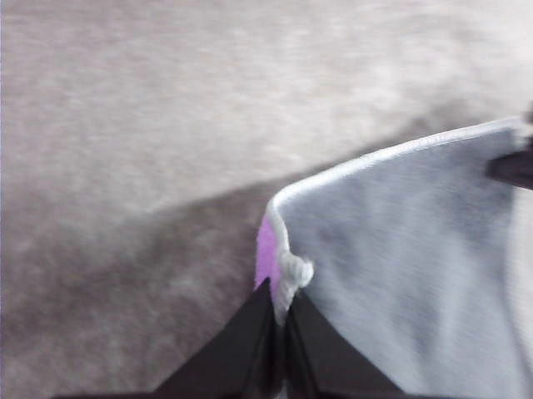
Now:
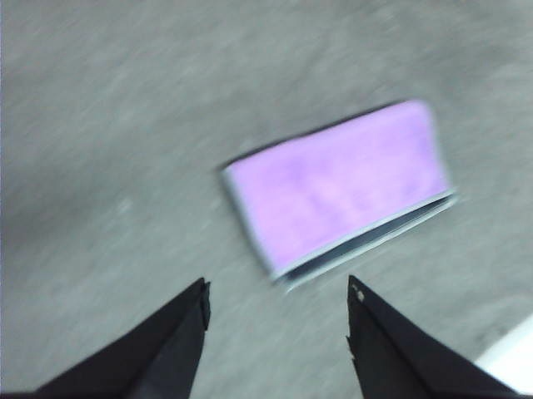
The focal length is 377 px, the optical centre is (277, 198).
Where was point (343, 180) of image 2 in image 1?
out of view
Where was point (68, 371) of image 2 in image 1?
on the gripper
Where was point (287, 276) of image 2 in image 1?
out of view
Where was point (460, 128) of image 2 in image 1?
out of view
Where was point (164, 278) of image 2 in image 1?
out of view
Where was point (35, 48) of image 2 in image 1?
out of view
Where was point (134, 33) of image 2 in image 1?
[15, 174]
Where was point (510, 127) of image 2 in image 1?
out of view
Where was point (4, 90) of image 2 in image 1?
out of view
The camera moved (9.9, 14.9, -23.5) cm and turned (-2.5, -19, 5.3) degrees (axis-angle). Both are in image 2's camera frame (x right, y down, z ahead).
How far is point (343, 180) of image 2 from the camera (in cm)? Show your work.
In image 1: out of view, so can't triangulate
Depth: about 38.2 cm
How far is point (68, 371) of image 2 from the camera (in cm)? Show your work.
In image 1: it moves with the camera, so can't triangulate
Depth: about 7.3 cm
